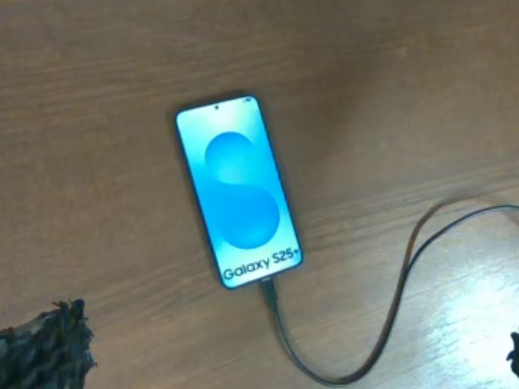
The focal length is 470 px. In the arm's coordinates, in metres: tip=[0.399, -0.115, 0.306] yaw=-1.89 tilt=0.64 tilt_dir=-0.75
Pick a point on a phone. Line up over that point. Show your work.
Phone: at (248, 222)
Going straight down, the gripper lands at: (195, 255)
Gap right in the picture: about 0.043 m
Gap up in the picture: about 0.029 m
Picture right, in the arm's axes = (cos(yaw), sin(yaw)) = (cos(-1.89), sin(-1.89)) = (-0.314, -0.949)
Picture up, in the arm's axes = (-sin(yaw), cos(yaw)) = (0.949, -0.314)
Move = gap right * picture right + gap up * picture up = 0.043 * (-0.314, -0.949) + 0.029 * (0.949, -0.314) = (0.014, -0.050) m
Goal = tip + move = (0.399, -0.115) + (0.014, -0.050) = (0.413, -0.165) m
Distance to move = sqrt(0.014^2 + (-0.050)^2) = 0.052 m
Lined up to begin with (within 0.02 m)? 0.052 >= 0.02, so no
